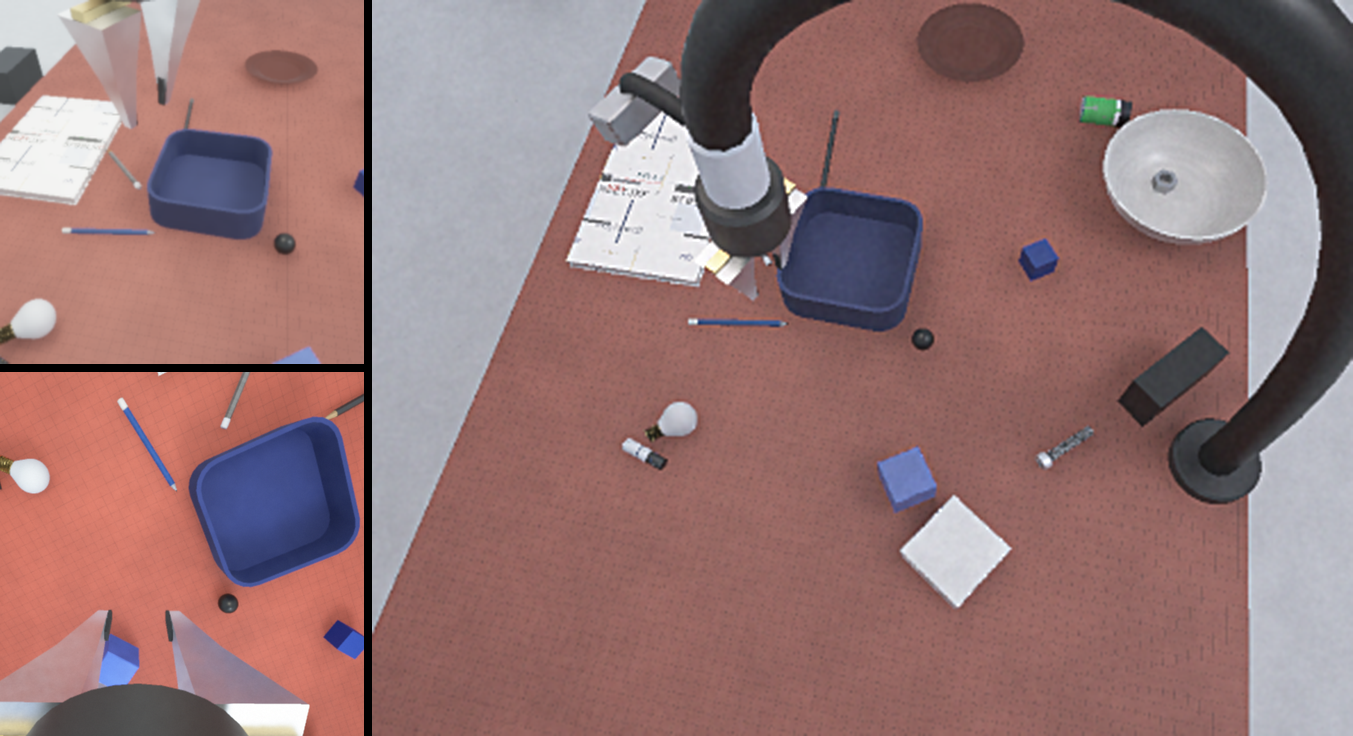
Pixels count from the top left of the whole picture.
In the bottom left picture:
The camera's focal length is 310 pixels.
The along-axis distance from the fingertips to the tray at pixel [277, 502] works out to 8.9 inches.
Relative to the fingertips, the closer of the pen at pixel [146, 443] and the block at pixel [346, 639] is the pen.
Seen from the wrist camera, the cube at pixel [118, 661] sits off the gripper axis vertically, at 6.3 inches down.
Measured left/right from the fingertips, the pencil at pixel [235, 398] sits 4.1 inches to the right.
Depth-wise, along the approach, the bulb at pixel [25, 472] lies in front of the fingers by 7.4 inches.
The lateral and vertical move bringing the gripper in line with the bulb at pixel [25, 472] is 4.8 inches to the left and 2.7 inches up.
